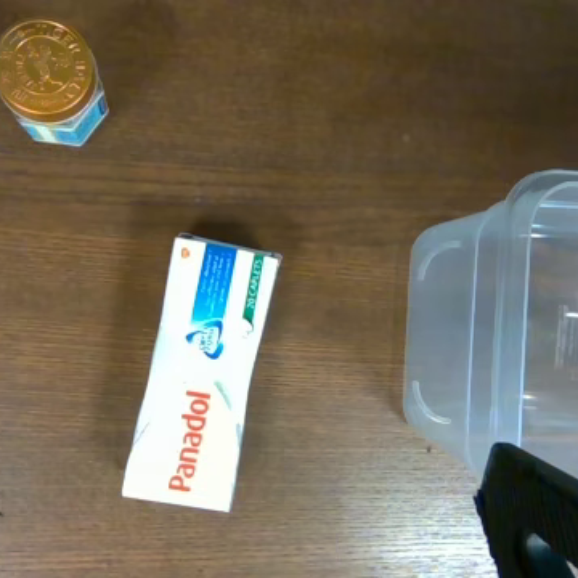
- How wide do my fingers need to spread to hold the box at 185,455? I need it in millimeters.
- 45 millimeters
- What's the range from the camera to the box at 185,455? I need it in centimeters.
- The depth is 23.4 centimeters.
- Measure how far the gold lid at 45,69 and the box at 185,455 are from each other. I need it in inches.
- About 6.8 inches apart.
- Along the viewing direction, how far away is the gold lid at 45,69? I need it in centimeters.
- 20.5 centimeters, roughly.
